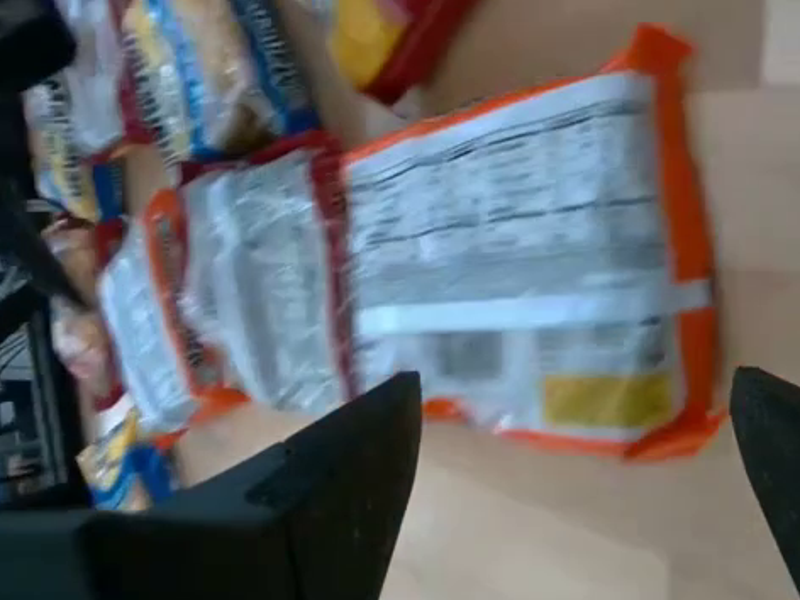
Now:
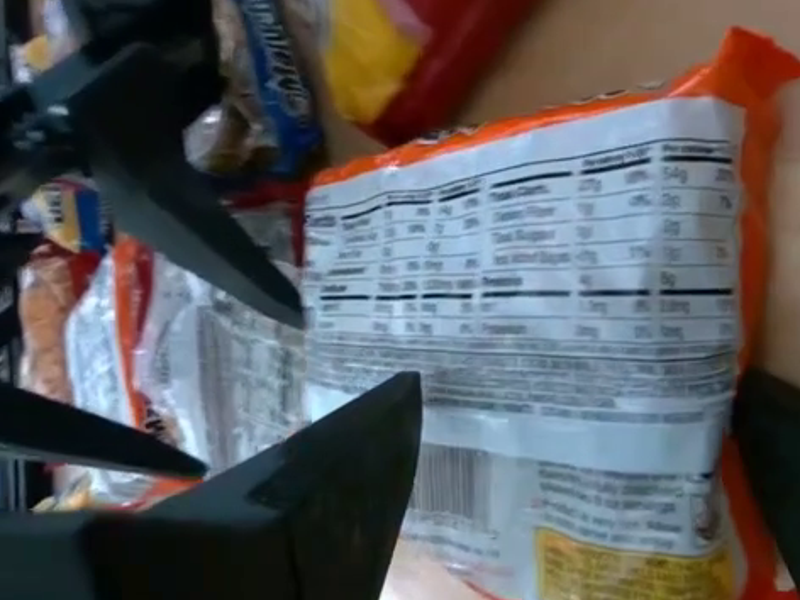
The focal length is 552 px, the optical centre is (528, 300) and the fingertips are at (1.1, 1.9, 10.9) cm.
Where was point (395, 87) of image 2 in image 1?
[385, 56]
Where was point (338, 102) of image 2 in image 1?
[341, 73]
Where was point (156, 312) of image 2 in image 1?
[195, 260]
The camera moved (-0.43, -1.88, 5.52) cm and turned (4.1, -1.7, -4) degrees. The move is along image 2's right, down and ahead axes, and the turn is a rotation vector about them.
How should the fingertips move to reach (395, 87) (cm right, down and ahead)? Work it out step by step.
Match in image 1: (385, 56)
Lens distortion: small
Without the rotation = (385, 56) rotated by (-4.1, 1.7, 4) degrees = (422, 95)
Disparity in x = 422 - 395 = 27 px
Pixels from centre = 422 - 528 = -106 px
Depth = (focal length * move right - pixels from centre * move ahead) / disparity = (552 * (-0.43) - (-106) * 5.52) / 27 = (-237.36 - (-585.12)) / 27 = 347.76 / 27 = 12.9 cm
Right of the camera = (x - centre x) * depth / focal length = (395 - 528) * 12.9 / 552 = -3.1 cm
Down from the camera = (y - centre y) * depth / focal length = (87 - 300) * 12.9 / 552 = -5.0 cm
Offset = (right, down, depth) - fingertips = (-3.1, -5.0, 12.9) - (1.1, 1.9, 10.9) = (-4.2, -6.9, 2.0) cm
Between the fingers? no
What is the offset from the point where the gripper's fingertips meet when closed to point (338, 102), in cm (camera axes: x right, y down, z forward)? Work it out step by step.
Match in image 1: (341, 73)
Lens distortion: small
Without the rotation = (341, 73) rotated by (-4.1, 1.7, 4) degrees = (378, 108)
Disparity in x = 378 - 338 = 40 px
Pixels from centre = 378 - 528 = -150 px
Depth = (focal length * move right - pixels from centre * move ahead) / disparity = (552 * (-0.43) - (-150) * 5.52) / 40 = (-237.36 - (-828)) / 40 = 590.64 / 40 = 14.8 cm
Right of the camera = (x - centre x) * depth / focal length = (338 - 528) * 14.8 / 552 = -5.1 cm
Down from the camera = (y - centre y) * depth / focal length = (102 - 300) * 14.8 / 552 = -5.3 cm
Offset = (right, down, depth) - fingertips = (-5.1, -5.3, 14.8) - (1.1, 1.9, 10.9) = (-6.2, -7.2, 3.9) cm
Between the fingers? no
